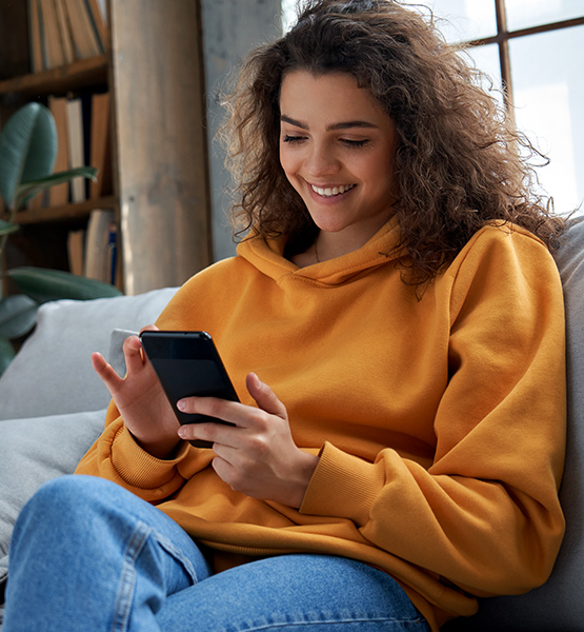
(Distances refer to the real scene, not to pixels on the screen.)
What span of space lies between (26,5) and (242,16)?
94 centimetres

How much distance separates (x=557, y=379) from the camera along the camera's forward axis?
85cm

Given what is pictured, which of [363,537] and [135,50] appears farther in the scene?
[135,50]

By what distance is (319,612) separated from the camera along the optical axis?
2.37 ft

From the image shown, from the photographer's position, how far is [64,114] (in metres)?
2.41

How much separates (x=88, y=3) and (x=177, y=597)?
2.13 metres

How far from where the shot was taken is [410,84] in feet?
3.36

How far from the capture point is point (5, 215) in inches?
96.3

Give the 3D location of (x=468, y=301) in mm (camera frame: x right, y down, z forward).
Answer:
(240, -19, 947)

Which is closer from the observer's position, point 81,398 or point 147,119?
point 81,398

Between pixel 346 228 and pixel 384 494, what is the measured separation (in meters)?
0.50

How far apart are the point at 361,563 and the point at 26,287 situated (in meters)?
1.69

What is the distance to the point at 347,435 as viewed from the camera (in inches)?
37.3

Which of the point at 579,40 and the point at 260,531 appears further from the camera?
the point at 579,40

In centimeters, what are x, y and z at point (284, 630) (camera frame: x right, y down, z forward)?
(-1, 31, 69)

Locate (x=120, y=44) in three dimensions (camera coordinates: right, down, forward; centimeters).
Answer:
(-53, -84, 216)

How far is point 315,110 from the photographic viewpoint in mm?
1011

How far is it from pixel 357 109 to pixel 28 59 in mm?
2103

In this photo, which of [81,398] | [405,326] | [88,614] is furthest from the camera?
[81,398]

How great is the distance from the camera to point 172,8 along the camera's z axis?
2.26 meters

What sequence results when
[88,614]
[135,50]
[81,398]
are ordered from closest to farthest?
1. [88,614]
2. [81,398]
3. [135,50]

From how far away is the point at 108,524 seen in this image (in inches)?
26.7

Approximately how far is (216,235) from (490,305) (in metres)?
1.48
